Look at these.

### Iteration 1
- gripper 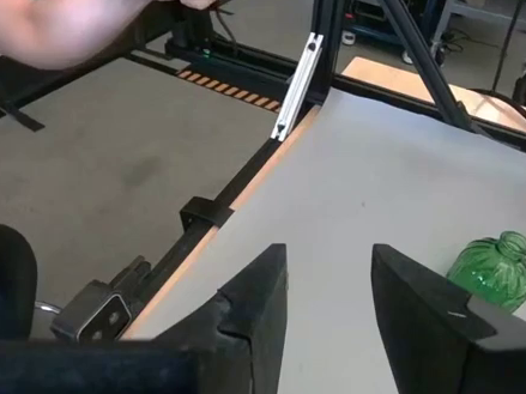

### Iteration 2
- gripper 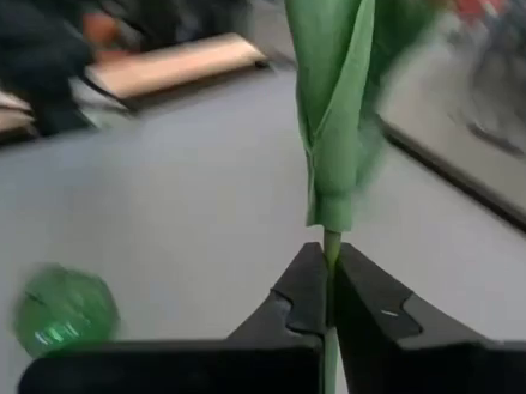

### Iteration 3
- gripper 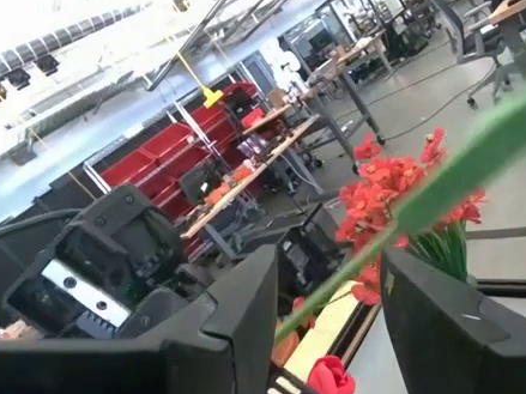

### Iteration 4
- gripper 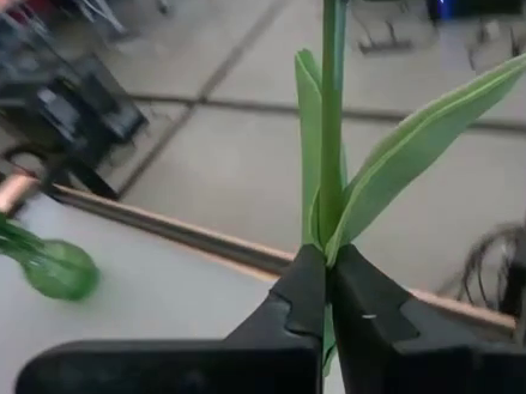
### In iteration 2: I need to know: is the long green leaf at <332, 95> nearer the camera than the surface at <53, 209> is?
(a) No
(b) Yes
b

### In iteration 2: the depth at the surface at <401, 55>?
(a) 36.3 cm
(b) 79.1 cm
a

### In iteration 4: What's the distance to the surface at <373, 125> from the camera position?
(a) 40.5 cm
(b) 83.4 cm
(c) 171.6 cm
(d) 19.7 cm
c

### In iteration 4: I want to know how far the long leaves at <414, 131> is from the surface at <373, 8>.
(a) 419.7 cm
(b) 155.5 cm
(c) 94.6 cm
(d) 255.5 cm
d

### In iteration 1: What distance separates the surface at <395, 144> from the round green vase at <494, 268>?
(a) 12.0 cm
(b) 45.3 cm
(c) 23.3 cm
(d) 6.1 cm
c

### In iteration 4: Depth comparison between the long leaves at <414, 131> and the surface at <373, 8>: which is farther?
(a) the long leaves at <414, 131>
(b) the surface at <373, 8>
b

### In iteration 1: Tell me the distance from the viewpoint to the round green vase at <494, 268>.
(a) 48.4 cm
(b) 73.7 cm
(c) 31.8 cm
c

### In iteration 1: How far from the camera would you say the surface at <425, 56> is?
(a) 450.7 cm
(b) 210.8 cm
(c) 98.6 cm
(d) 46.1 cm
d

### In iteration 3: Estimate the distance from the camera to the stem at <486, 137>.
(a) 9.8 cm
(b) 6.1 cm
a

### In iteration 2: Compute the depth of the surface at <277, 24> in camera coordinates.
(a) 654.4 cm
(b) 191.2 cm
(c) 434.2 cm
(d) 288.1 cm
d

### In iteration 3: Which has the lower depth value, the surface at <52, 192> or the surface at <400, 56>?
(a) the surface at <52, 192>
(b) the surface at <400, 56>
a

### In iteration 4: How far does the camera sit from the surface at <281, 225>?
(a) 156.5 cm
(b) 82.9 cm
a

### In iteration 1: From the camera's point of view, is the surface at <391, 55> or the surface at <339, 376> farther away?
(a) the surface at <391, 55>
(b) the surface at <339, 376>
a

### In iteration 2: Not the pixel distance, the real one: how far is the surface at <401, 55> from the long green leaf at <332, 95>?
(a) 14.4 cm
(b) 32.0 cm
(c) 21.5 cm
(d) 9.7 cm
b

